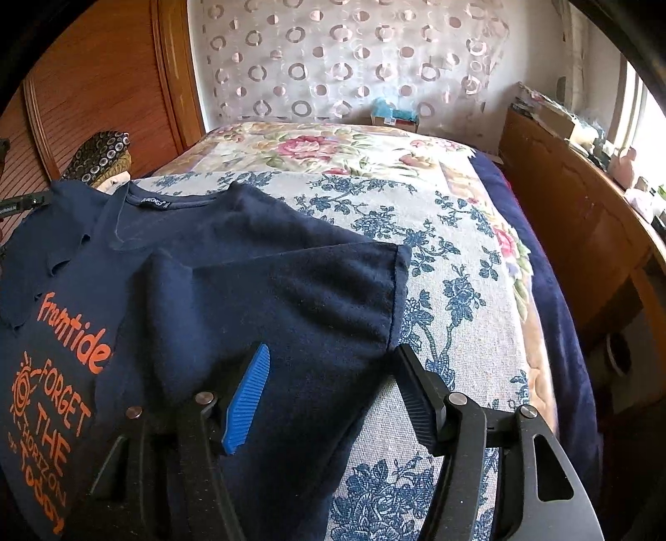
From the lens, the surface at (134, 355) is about 12.0 centimetres away.
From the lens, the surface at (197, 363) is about 11.7 centimetres away.
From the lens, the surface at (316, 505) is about 8.2 centimetres away.
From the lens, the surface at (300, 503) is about 8.2 centimetres away.
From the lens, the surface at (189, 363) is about 11.6 centimetres away.
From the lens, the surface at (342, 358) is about 12.3 centimetres away.
